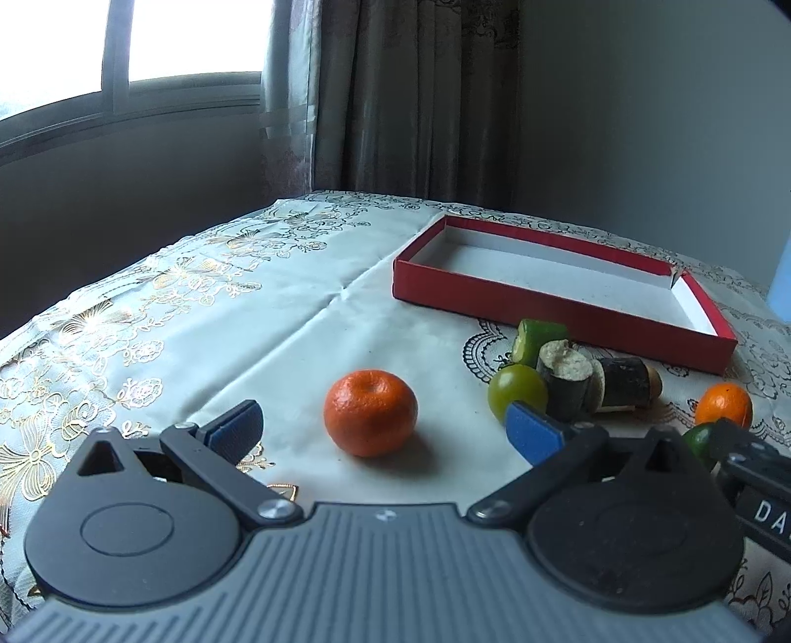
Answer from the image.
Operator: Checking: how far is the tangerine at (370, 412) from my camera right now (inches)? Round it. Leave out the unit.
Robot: 6
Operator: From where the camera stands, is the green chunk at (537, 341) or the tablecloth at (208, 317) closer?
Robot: green chunk
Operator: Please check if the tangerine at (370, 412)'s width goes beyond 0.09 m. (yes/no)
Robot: No.
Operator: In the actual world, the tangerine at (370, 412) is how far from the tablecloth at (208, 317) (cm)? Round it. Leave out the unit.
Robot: 18
